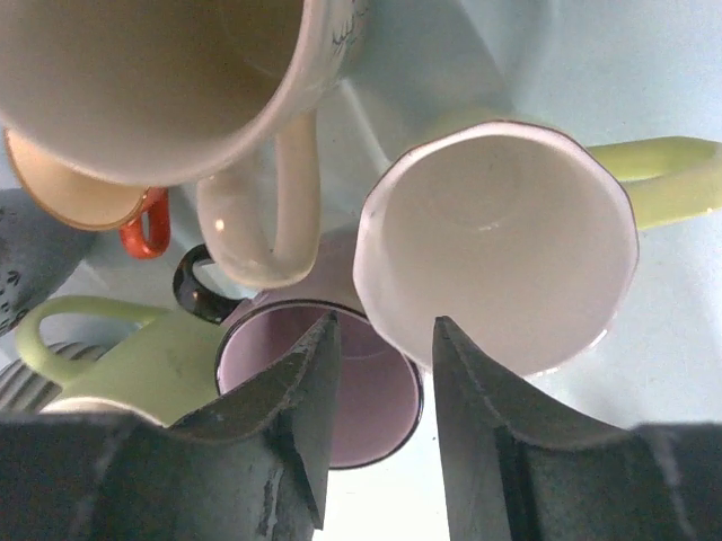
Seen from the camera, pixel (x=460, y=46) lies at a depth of 21.9 cm.
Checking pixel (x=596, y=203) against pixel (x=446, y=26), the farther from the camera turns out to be pixel (x=446, y=26).
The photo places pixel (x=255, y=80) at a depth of 22.5 cm.
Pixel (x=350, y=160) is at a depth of 24.9 cm.
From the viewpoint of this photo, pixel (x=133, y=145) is 12.7 cm away.
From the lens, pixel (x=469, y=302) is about 18.6 cm away.
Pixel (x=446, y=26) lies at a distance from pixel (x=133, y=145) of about 15.3 cm.
